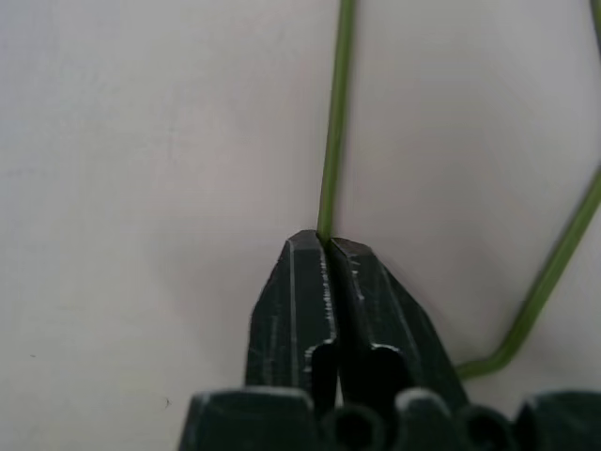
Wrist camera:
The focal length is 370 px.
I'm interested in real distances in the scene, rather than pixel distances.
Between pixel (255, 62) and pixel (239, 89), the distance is 0.009 m.
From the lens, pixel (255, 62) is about 0.105 m away.
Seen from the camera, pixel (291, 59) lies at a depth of 0.104 m.
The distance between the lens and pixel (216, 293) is 0.107 m.
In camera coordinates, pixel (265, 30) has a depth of 0.104 m.
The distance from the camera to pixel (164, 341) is 0.109 m.
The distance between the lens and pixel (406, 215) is 0.103 m.
